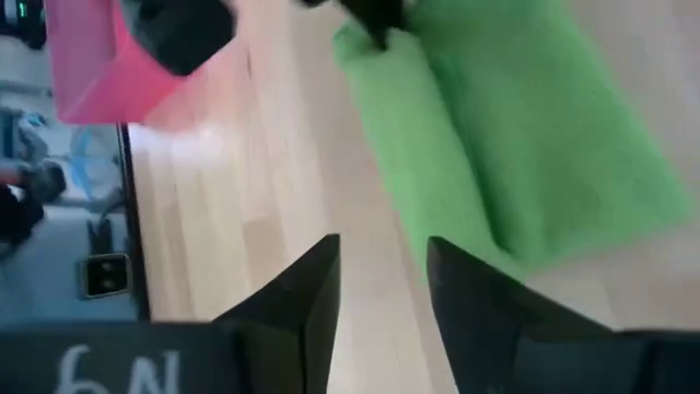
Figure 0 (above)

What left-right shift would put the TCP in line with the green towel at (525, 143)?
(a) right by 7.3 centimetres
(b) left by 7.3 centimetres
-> (a)
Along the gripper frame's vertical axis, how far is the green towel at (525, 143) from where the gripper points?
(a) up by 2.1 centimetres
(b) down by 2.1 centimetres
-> (a)
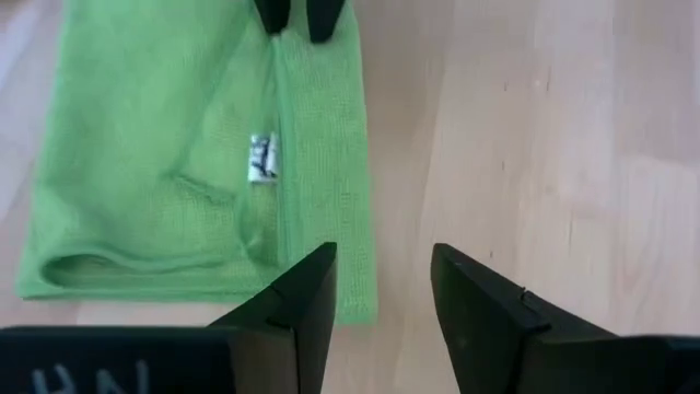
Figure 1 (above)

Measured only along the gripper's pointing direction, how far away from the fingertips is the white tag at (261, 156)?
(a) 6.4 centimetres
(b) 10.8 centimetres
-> (a)
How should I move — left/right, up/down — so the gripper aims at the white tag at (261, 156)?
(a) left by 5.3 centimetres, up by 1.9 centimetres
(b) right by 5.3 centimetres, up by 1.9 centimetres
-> (a)
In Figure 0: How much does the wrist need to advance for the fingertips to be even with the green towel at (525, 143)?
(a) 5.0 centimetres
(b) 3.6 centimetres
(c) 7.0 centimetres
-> (c)
